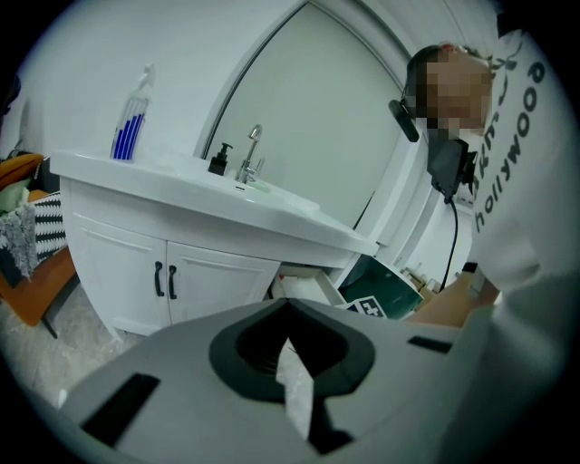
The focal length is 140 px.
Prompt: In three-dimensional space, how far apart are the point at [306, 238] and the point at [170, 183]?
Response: 30 cm.

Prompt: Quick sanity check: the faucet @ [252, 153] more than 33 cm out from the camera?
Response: Yep.

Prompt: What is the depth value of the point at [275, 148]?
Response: 84 cm.

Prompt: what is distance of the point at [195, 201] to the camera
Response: 20 cm.

